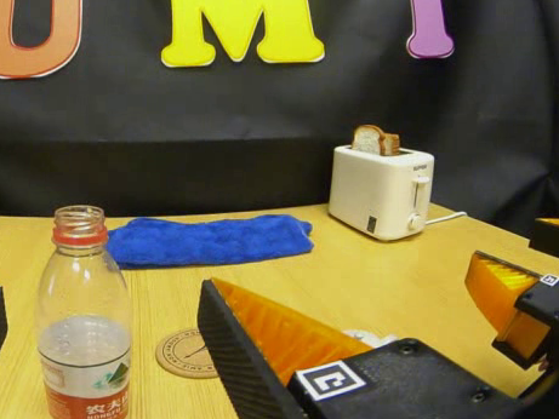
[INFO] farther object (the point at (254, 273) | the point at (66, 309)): point at (254, 273)
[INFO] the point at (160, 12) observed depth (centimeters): 61
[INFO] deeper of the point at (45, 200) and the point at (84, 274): point at (45, 200)
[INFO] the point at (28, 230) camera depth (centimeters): 57
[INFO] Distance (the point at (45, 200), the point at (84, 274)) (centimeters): 62
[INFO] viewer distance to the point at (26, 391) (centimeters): 25
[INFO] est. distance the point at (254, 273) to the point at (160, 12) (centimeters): 56
